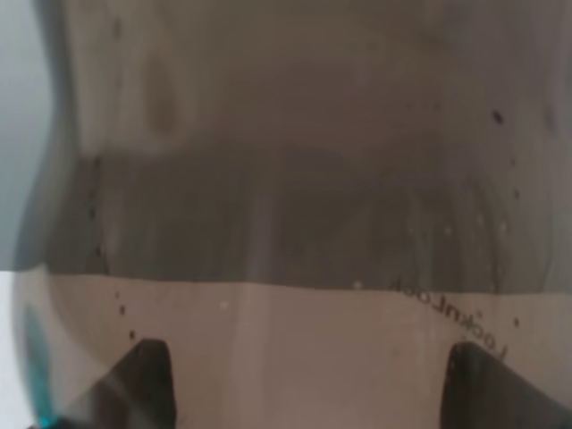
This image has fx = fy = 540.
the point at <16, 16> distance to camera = 33.4 cm
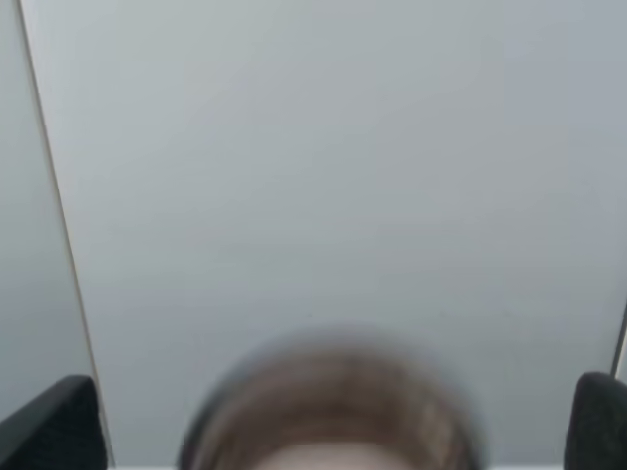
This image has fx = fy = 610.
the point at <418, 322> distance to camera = 45.0 cm
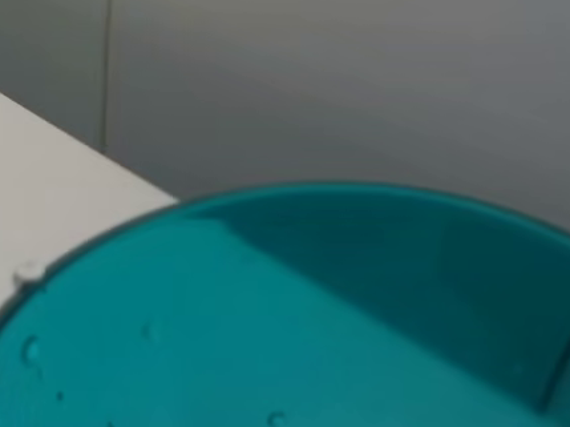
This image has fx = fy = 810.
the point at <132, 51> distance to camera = 54.1 cm
